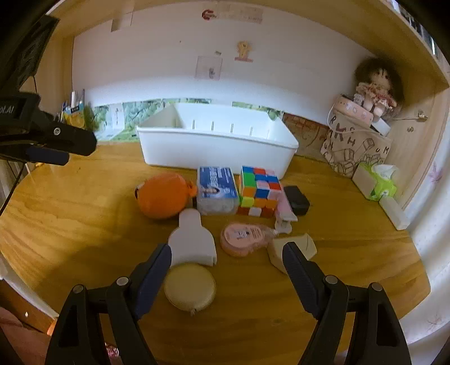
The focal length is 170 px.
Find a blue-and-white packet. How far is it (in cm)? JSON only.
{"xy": [216, 187], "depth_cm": 25.2}
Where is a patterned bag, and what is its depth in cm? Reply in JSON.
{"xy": [354, 149], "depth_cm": 36.5}
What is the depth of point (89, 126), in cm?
47.1
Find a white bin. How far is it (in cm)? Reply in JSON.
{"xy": [216, 149], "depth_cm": 29.9}
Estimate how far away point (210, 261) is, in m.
0.182
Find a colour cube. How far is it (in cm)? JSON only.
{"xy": [259, 191], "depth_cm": 23.1}
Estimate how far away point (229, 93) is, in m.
0.431
